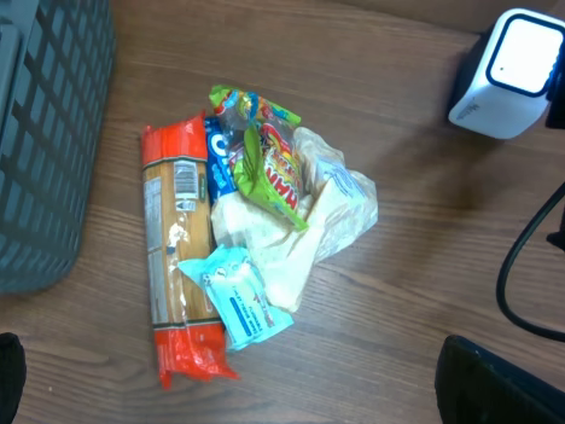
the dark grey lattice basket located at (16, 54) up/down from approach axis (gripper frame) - Up 57 mm
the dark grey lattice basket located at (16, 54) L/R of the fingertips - Left
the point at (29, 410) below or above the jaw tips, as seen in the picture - Below
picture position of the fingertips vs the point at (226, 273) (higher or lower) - Lower
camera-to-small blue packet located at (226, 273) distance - 392 mm
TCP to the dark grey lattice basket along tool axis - 183 mm
